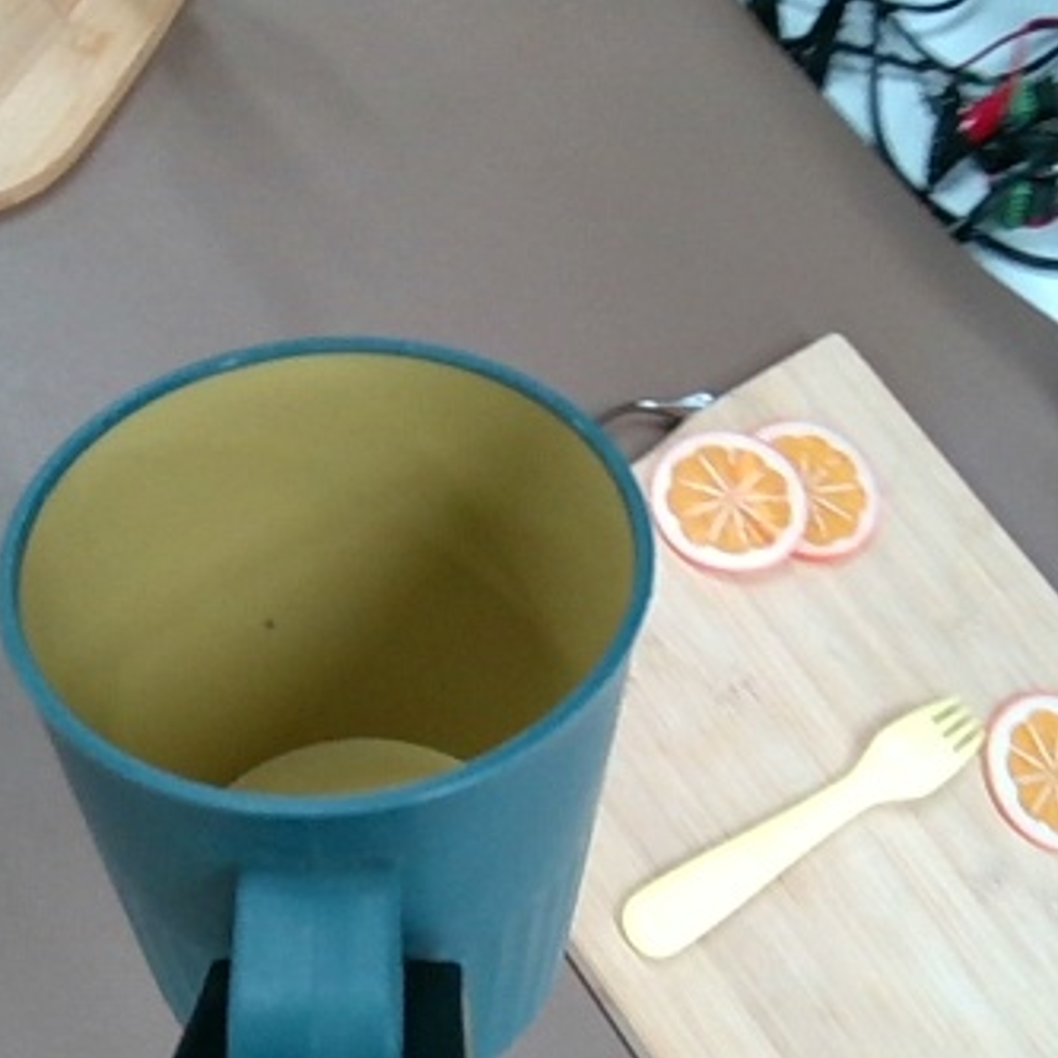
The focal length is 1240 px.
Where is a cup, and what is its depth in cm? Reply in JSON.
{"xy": [325, 586], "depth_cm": 21.6}
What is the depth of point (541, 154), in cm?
52.9
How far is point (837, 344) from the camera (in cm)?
49.7
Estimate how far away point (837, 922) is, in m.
0.417
